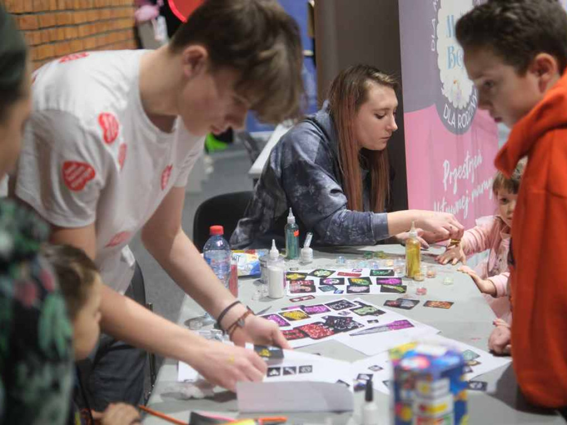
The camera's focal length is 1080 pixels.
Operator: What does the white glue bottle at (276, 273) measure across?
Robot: Maybe 3.8 centimetres.
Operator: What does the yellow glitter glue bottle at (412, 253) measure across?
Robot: Maybe 3.5 centimetres.
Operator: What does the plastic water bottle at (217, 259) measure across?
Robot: Maybe 5.6 centimetres.
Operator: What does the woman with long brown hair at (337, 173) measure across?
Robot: Maybe 45.9 centimetres.
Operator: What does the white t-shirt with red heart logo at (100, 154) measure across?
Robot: Maybe 40.3 centimetres.
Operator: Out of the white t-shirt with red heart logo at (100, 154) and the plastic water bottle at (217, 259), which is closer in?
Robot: That's the white t-shirt with red heart logo.
